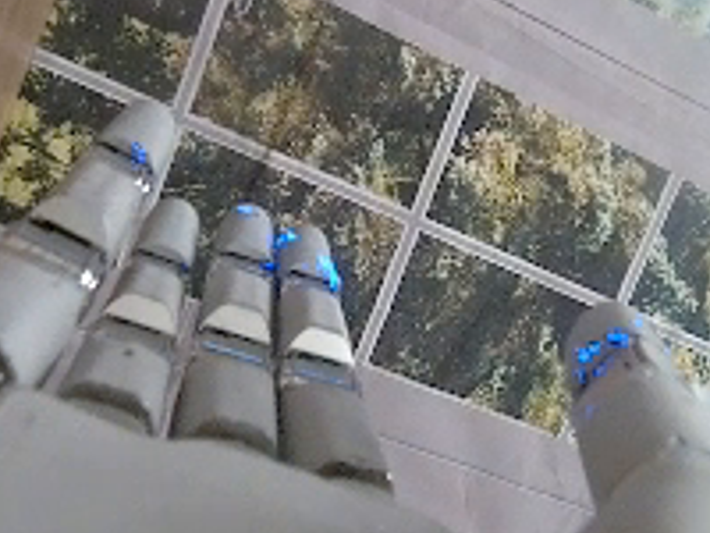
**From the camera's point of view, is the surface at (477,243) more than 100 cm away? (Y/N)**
N.

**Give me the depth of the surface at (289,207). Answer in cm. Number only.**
61.1

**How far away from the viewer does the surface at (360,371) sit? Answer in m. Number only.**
0.647

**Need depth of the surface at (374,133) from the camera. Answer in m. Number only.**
0.612

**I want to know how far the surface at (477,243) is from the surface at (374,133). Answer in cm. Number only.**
11.9

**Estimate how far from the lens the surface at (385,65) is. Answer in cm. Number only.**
60.4

